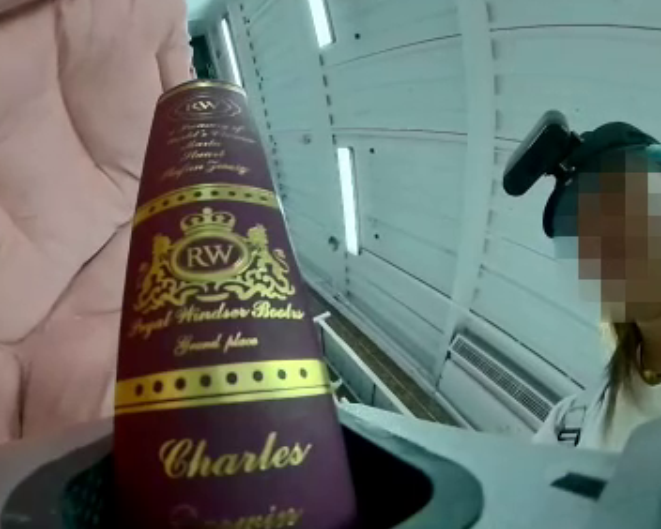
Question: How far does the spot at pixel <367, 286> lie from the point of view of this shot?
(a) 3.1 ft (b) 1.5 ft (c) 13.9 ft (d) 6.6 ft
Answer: c

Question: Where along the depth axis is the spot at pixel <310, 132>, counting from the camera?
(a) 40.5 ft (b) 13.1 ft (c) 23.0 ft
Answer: b

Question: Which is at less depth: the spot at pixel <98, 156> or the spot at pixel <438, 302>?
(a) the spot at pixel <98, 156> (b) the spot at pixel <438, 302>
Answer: a

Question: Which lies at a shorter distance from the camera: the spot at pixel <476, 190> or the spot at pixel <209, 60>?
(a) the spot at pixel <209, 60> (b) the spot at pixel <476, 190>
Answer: b

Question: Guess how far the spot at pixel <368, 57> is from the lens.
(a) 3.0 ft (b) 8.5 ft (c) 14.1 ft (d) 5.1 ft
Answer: b

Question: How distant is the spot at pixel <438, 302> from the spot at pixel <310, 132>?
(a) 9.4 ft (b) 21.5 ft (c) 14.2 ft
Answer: a

